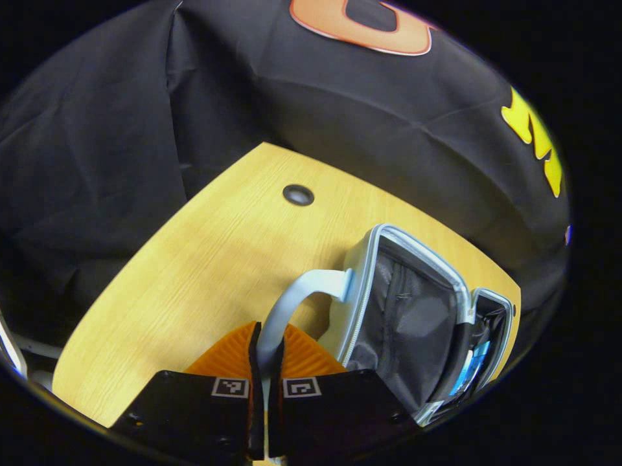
> Between the point at (142, 155) and the point at (118, 289), which is nearer the lens?
I'd say the point at (118, 289).
> Tell me how far into the scene the point at (342, 229) sits, measured from the camera.
It's 317 mm away.
> Give me the depth of the point at (169, 282).
Its depth is about 184 mm.
> Is the point at (147, 329) out past 60 mm from the camera? Return a boolean.
true
> Give me the depth of the point at (164, 145).
Maybe 342 mm.
> How far back from the lens is the point at (394, 216)?
Looks like 382 mm.
> Measure the point at (164, 145) to the point at (394, 216), straight line.
Best guess: 529 mm.
